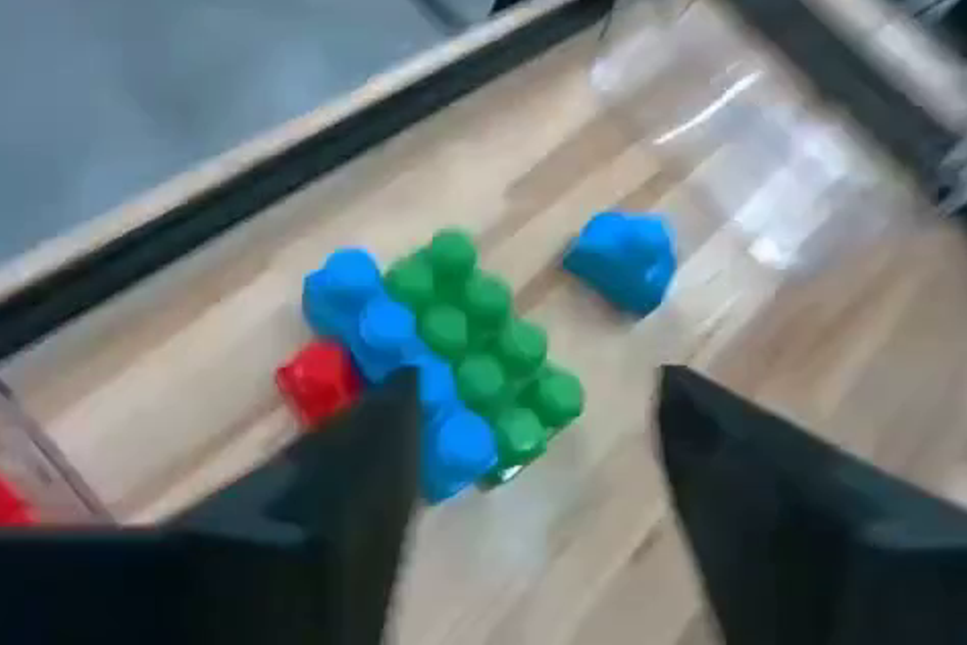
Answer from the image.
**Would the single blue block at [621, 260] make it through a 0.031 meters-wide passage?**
no

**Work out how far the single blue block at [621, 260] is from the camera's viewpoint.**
39.4 centimeters

